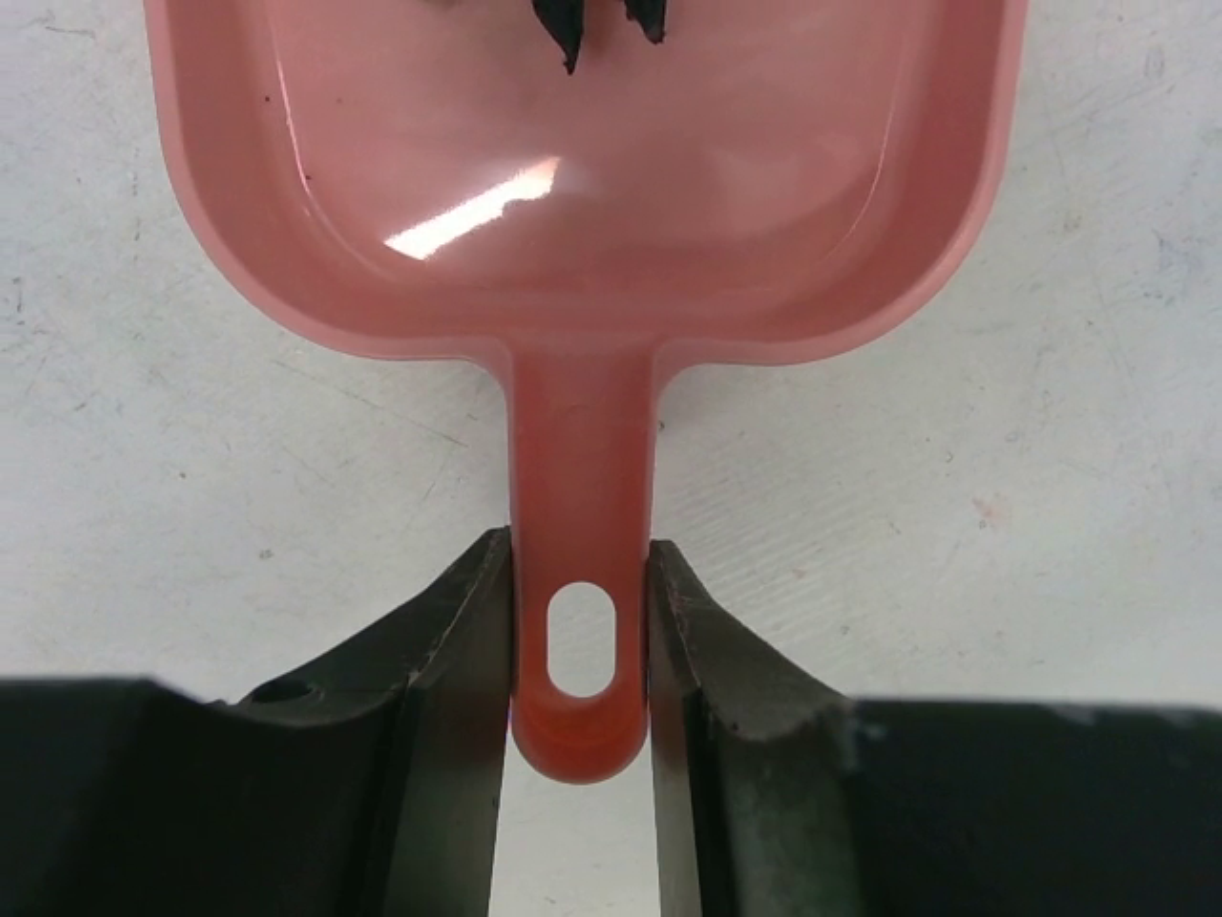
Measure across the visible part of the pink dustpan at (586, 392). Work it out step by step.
Real span ≈ 14.2 cm
Endpoints: (586, 41), (586, 780)
Apparent span = 780 - 41 = 739 px
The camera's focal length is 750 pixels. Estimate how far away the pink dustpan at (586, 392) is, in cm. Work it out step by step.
Distance = focal length × real span / apparent span = 750 × 14.2 / 739 = 14.4 cm
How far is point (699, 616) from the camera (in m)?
0.101
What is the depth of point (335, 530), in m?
0.195
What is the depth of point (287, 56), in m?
0.144
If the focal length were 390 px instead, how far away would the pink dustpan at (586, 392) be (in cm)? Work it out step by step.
Distance = focal length × real span / apparent span = 390 × 14.2 / 739 = 7.5 cm
